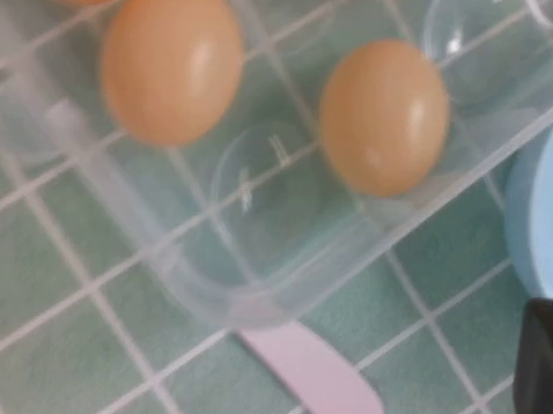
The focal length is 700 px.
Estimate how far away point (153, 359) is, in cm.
25.4
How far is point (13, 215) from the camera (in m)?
0.25
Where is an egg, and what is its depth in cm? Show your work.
Position in the image: (384, 109)
Edges: (384, 41), (384, 197)
Span in the image = 197 - 41 = 156 px
True span ≈ 5.2 cm
Depth = focal length · true span / span in the image = 700 · 5.2 / 156 = 23.3 cm
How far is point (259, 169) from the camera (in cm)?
25.6
